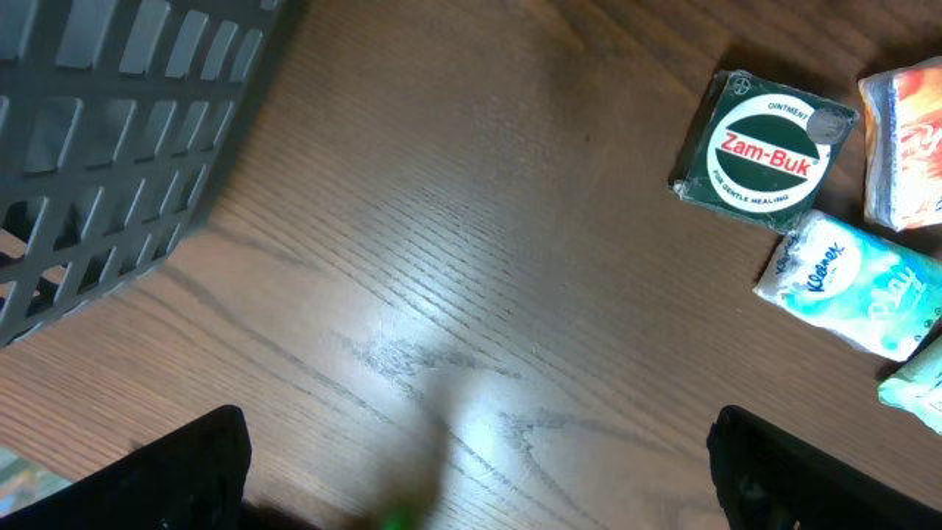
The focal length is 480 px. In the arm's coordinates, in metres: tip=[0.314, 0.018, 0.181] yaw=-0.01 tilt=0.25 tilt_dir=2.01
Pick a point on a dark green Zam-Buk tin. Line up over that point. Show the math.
Dark green Zam-Buk tin: at (757, 164)
Where the gripper would land: (508, 247)
Offset right in the picture ≈ 0.120 m
Offset up in the picture ≈ 0.051 m
Picture right, in the arm's axes = (cos(yaw), sin(yaw)) = (cos(-0.01), sin(-0.01)) = (1.000, -0.010)
Picture up, in the arm's axes = (-sin(yaw), cos(yaw)) = (0.010, 1.000)
Move = offset right × picture right + offset up × picture up = 0.120 × (1.000, -0.010) + 0.051 × (0.010, 1.000) = (0.121, 0.050) m
Goal = tip + move = (0.314, 0.018) + (0.121, 0.050) = (0.435, 0.068) m
Length of the move = √(0.121² + 0.050²) = 0.131 m
Lined up to begin with (within 0.02 m)? 0.131 ≥ 0.02, so no
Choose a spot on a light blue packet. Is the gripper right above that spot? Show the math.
Light blue packet: at (851, 281)
Where the gripper would land: (508, 247)
Offset right in the picture ≈ 0.171 m
Offset up in the picture ≈ -0.004 m
Picture right, in the arm's axes = (cos(yaw), sin(yaw)) = (cos(-0.01), sin(-0.01)) = (1.000, -0.010)
Picture up, in the arm's axes = (-sin(yaw), cos(yaw)) = (0.010, 1.000)
Move = offset right × picture right + offset up × picture up = 0.171 × (1.000, -0.010) + (-0.004) × (0.010, 1.000) = (0.171, -0.006) m
Goal = tip + move = (0.314, 0.018) + (0.171, -0.006) = (0.485, 0.012) m
Length of the move = √(0.171² + (-0.006)²) = 0.171 m
Lined up (within 0.02 m)? 0.171 ≥ 0.02, so no
